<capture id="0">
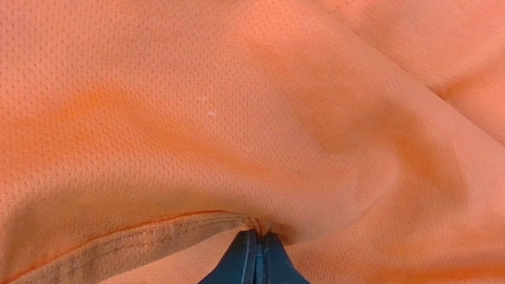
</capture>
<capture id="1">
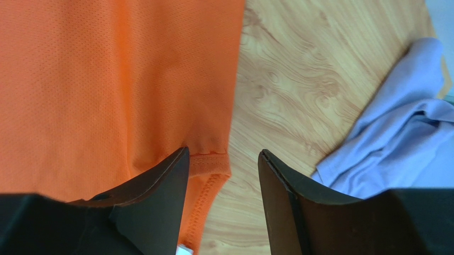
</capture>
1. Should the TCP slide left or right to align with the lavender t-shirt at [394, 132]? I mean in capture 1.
Pretty sure it's right.
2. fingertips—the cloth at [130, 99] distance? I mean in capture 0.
Distance is 6.0cm.
